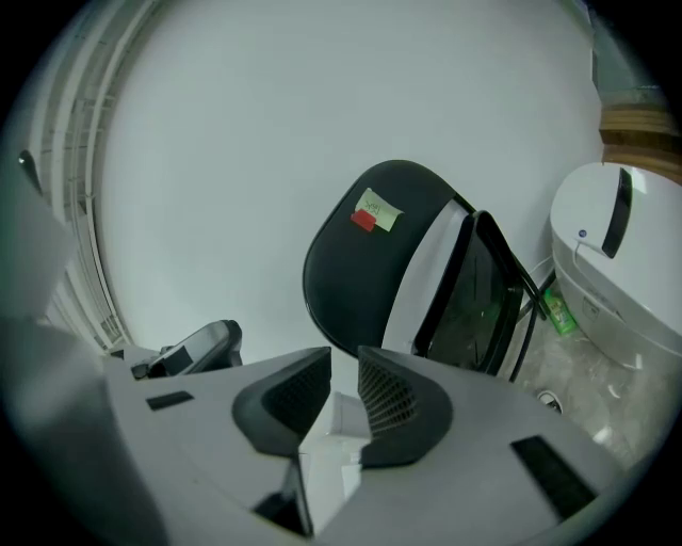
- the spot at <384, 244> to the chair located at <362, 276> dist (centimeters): 8
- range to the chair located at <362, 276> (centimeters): 29
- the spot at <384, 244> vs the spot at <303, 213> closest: spot at <384, 244>
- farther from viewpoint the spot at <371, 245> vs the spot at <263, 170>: spot at <263, 170>
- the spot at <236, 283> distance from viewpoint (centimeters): 43
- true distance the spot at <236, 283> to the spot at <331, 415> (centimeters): 45
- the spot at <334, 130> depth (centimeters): 34
